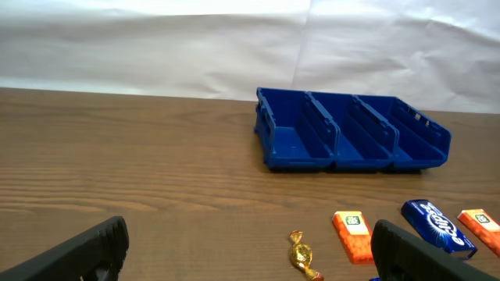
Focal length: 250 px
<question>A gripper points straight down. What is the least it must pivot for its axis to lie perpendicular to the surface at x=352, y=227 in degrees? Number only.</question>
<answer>5</answer>
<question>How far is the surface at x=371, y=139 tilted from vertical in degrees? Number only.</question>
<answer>4</answer>
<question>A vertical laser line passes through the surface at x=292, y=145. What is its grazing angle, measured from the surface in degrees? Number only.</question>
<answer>89</answer>
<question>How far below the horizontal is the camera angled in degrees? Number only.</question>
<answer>32</answer>
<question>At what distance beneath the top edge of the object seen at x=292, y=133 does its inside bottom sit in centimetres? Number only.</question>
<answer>7.9</answer>
